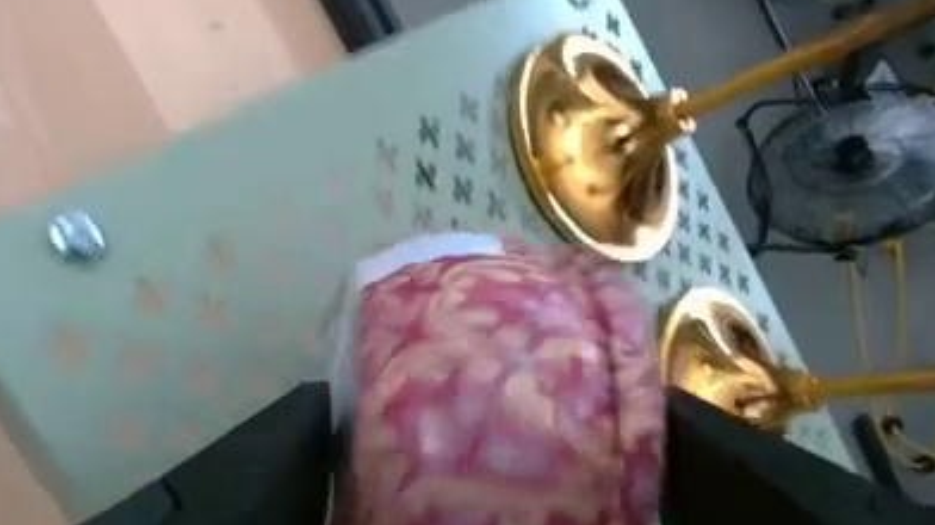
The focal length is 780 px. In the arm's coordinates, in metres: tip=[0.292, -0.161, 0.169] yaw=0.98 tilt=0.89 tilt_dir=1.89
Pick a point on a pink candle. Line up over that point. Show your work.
Pink candle: at (502, 456)
Spot straight below the gripper: (109, 477)
Gap right in the image: about -0.019 m (as if seen from straight overhead; perspective puts the point's pixel right of the landing spot)
Gap up in the image: about -0.008 m (as if seen from straight overhead; perspective puts the point's pixel above the landing spot)
Image right, in the arm's axes = (cos(yaw), sin(yaw)) = (cos(0.98), sin(0.98)) = (0.557, 0.830)
Image up, in the arm's axes = (-sin(yaw), cos(yaw)) = (-0.830, 0.557)
Move = gap right * image right + gap up * image up = -0.019 * (0.557, 0.830) + (-0.008) * (-0.830, 0.557) = (-0.004, -0.020) m
Goal = tip + move = (0.292, -0.161) + (-0.004, -0.020) = (0.288, -0.181) m
Distance to move = sqrt((-0.004)^2 + (-0.020)^2) = 0.02040 m
Lined up before moving (within 0.02 m)? 0.02040 >= 0.02, so no
